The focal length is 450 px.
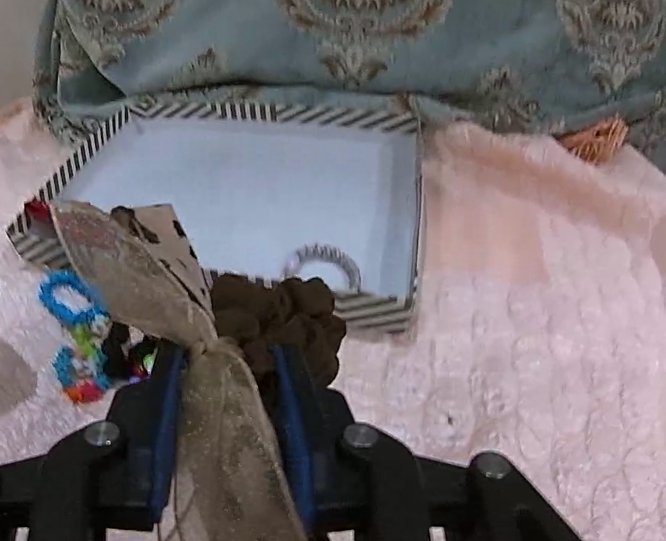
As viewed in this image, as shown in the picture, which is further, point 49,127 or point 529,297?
point 49,127

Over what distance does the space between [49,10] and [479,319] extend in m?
0.647

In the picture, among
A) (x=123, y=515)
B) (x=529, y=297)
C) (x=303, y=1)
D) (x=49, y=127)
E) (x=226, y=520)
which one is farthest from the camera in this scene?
(x=49, y=127)

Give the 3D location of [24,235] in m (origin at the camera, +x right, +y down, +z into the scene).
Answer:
(-0.246, -0.026, 0.292)

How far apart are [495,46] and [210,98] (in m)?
0.330

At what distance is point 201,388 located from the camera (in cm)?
10.5

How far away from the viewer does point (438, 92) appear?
440 millimetres

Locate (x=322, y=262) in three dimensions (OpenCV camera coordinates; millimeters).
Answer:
(-8, -6, 322)

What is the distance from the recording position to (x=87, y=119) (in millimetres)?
484

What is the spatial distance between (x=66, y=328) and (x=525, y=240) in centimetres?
36.1

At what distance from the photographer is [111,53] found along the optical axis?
0.450 metres

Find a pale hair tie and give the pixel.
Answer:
[321,256]

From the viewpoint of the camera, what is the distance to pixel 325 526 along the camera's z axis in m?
0.066

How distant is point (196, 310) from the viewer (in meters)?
0.124

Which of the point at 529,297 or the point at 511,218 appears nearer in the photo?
the point at 529,297

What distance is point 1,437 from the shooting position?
0.661 ft

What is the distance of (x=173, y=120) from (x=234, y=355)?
41.1 cm

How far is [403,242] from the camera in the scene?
0.337 m
